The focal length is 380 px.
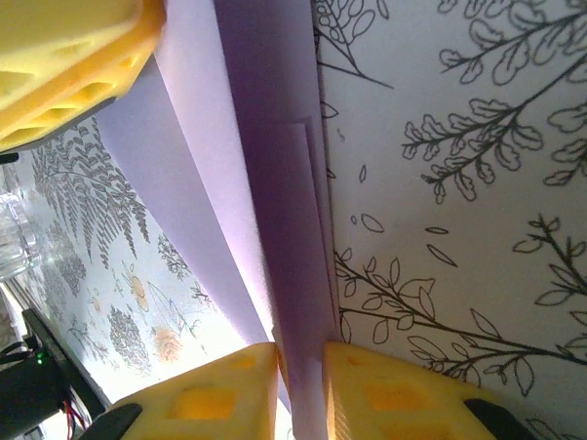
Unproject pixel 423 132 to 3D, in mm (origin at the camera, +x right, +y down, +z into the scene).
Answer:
(21, -14, 61)

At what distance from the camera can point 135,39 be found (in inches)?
2.84

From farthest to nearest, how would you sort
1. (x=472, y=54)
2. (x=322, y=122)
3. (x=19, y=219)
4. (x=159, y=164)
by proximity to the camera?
1. (x=19, y=219)
2. (x=159, y=164)
3. (x=322, y=122)
4. (x=472, y=54)

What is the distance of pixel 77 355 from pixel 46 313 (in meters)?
0.081

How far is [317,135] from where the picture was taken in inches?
2.88

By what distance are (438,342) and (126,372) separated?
216 mm

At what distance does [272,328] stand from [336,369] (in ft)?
0.072

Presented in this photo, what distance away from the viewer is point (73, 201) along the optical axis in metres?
0.202

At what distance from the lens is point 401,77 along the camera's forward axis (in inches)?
2.38

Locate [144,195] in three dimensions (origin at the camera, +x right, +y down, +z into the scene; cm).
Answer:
(-5.3, -0.9, 13.5)

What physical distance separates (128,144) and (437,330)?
0.367 ft

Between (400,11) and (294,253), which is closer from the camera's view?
(400,11)

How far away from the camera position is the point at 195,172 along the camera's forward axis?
106mm

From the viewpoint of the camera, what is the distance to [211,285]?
12.3cm

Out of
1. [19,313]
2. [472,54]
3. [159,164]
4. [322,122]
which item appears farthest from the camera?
[19,313]

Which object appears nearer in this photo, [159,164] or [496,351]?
[496,351]

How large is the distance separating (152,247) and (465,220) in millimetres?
121

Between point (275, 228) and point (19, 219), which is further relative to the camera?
point (19, 219)

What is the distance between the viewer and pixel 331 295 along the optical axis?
0.276 ft

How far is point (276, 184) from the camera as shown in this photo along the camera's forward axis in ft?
0.256

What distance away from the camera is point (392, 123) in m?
0.064

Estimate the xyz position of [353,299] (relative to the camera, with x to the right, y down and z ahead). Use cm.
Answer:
(1.3, 1.7, 8.2)

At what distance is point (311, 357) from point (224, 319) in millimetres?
43
